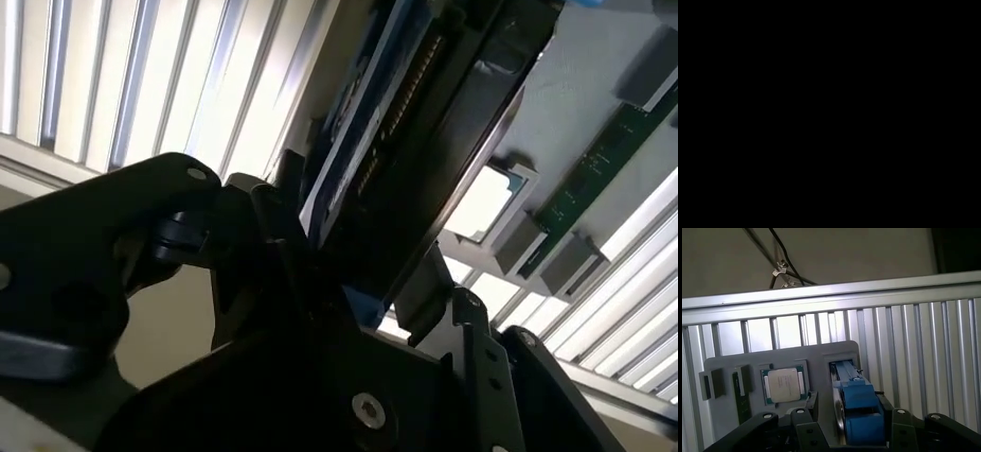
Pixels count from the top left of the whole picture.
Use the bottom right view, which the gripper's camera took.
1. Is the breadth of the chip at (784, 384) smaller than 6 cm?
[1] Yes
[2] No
[1]
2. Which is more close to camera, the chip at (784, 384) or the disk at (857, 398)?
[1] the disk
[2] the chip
[1]
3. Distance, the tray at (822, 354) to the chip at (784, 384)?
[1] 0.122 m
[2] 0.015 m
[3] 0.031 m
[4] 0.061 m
[4]
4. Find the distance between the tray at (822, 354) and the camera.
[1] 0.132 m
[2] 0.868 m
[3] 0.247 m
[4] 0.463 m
[3]
